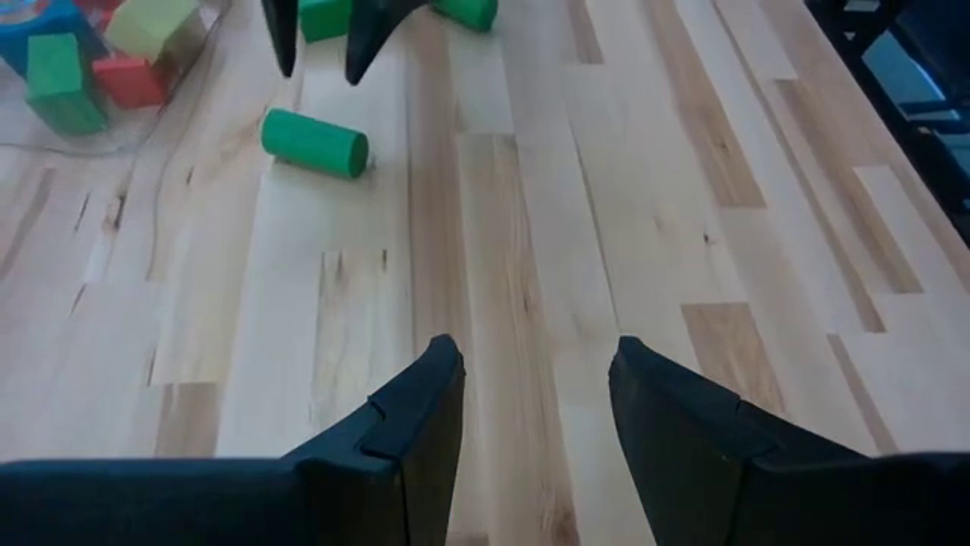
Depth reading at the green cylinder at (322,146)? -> Approximately 30.6 cm
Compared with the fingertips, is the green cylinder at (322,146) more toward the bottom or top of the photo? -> Top
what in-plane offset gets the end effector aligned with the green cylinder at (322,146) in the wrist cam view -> Left 11.6 cm, then up 2.8 cm
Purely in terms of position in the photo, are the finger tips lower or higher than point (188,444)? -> Higher
